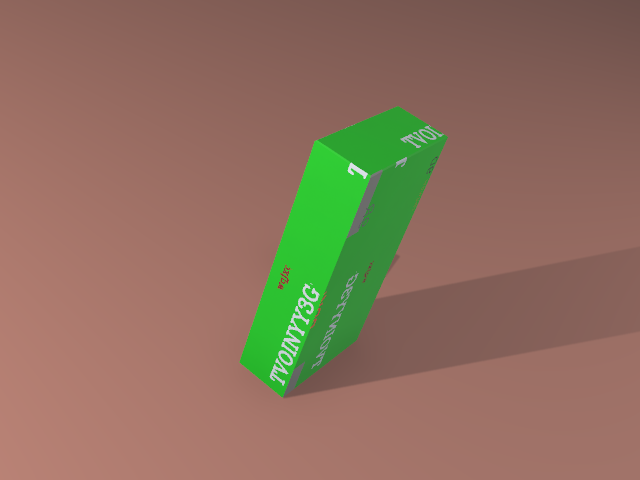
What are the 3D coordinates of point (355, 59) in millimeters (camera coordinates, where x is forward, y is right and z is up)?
(1020, 44, 222)

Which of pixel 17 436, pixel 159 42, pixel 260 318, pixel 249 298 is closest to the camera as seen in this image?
pixel 17 436

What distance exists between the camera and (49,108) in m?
0.735

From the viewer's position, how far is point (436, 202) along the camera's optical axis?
80.5 cm

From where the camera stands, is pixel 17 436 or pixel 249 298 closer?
pixel 17 436

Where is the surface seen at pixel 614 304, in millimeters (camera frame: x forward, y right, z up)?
(756, 269, -59)

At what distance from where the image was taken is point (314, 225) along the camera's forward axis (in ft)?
1.569

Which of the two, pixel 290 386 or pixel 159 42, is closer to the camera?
pixel 290 386

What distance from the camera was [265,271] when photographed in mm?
645

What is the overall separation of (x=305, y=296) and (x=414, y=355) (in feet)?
0.495

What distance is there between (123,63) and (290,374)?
442mm

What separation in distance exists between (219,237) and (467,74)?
1.812ft

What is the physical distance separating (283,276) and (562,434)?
0.813 ft

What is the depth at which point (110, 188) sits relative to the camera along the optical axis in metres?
0.670

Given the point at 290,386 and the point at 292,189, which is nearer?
the point at 290,386

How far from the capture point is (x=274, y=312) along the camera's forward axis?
0.523 m

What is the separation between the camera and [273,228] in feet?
2.272

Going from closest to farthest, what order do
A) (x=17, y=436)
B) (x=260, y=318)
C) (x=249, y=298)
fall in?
(x=17, y=436) → (x=260, y=318) → (x=249, y=298)

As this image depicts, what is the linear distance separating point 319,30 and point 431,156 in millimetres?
598

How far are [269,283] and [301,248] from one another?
0.130ft

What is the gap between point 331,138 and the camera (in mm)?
463

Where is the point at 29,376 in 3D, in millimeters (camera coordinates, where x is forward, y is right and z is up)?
(500, -175, -82)

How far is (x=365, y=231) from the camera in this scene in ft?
1.599
